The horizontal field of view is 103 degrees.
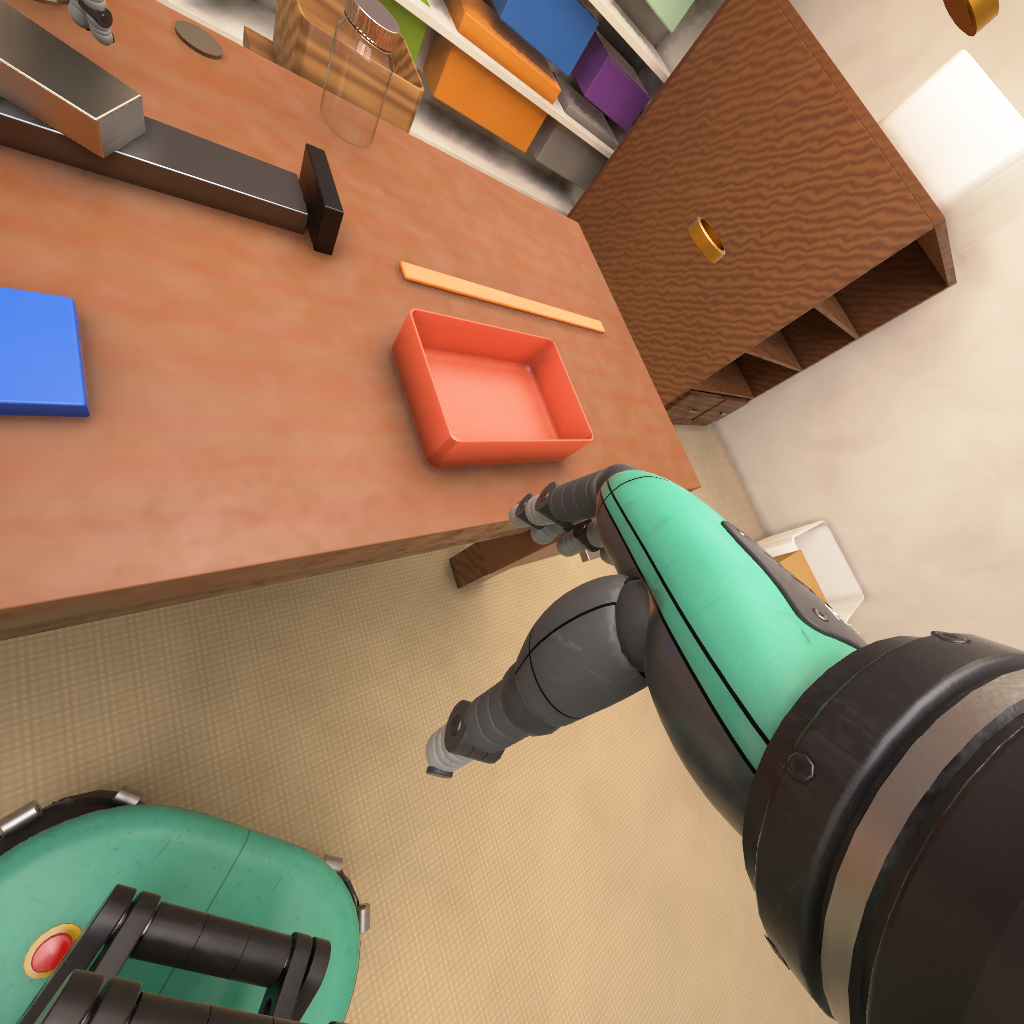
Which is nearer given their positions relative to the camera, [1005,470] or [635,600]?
[635,600]

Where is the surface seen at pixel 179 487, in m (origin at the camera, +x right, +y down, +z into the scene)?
(-0.244, -0.018, 0.295)

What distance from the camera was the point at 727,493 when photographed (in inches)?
107.09

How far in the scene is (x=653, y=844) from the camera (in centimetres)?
134.2

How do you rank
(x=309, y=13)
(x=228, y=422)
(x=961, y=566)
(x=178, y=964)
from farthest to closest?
(x=961, y=566), (x=309, y=13), (x=178, y=964), (x=228, y=422)

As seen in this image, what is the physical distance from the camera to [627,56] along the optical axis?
227.3cm

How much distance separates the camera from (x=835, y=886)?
47 mm

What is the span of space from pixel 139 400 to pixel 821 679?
41.9 centimetres

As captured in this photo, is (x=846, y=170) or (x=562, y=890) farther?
(x=846, y=170)

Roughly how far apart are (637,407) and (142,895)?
0.941 m

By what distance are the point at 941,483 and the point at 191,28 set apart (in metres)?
3.212

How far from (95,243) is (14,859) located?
2.378 ft

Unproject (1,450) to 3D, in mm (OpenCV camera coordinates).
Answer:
(-317, -38, 249)

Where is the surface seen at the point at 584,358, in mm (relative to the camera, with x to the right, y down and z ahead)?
(128, -270, 708)

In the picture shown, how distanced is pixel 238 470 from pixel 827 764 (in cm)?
38.1

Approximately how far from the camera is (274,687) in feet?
3.007

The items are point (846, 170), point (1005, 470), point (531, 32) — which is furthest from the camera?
point (1005, 470)

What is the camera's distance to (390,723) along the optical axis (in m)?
1.025

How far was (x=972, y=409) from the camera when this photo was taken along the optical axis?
2060 mm

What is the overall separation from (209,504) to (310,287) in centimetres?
26.6

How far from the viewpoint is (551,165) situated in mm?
2446

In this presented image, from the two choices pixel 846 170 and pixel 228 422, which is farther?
pixel 846 170

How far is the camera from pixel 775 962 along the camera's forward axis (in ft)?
4.765
